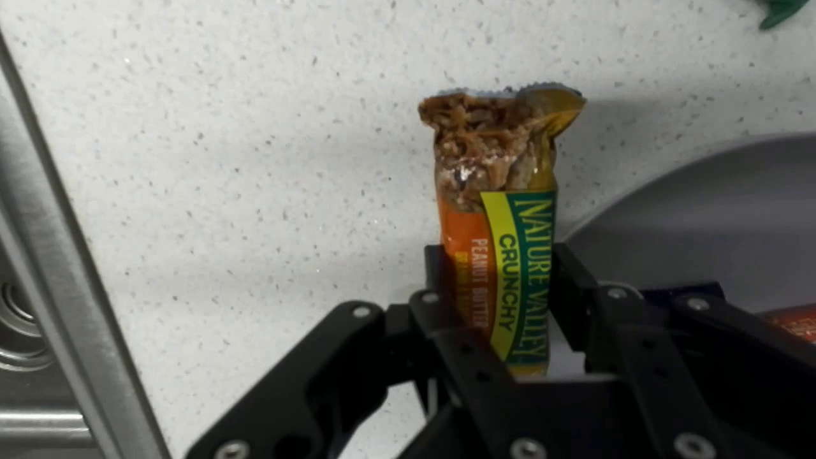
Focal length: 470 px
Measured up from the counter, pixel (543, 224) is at 7.0 centimetres.
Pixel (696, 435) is 15.5 centimetres above the counter.
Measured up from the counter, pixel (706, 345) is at 11.2 centimetres.
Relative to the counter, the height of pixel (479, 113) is 6.1 centimetres.
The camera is 20.6 centimetres above the counter.
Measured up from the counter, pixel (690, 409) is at 14.9 centimetres.
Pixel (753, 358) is 12.0 centimetres above the counter.
